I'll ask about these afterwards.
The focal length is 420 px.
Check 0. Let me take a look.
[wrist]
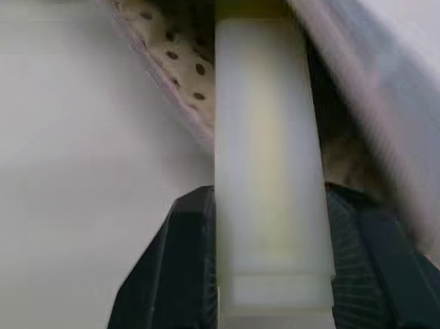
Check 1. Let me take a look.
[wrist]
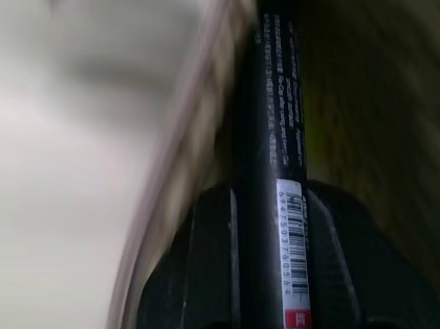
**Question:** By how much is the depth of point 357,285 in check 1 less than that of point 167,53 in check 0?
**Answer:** 5.6 cm

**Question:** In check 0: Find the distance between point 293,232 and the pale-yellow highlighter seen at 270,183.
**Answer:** 1.2 cm

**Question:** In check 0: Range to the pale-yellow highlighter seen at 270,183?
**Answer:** 8.8 cm

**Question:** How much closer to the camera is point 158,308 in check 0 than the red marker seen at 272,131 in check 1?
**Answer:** 2.9 cm

